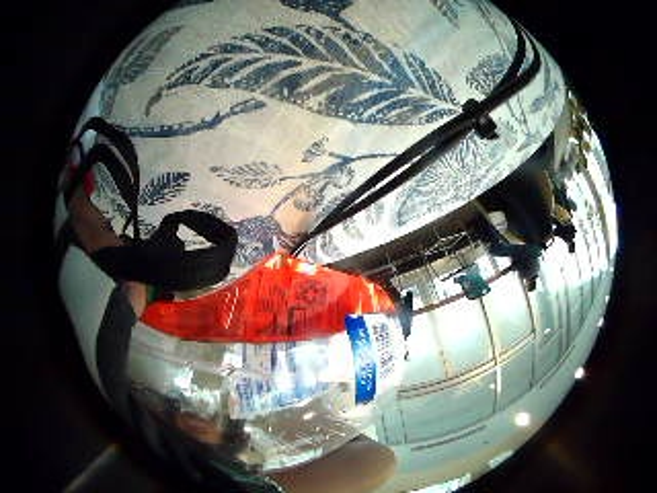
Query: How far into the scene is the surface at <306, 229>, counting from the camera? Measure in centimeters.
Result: 10.1 cm.
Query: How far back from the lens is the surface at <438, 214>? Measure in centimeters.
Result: 12.7 cm.
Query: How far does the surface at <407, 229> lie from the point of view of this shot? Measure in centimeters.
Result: 13.9 cm.
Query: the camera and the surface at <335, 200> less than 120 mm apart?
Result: Yep.
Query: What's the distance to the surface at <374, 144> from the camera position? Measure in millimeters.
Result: 56 mm.
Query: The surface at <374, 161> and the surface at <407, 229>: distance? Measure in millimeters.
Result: 96 mm.
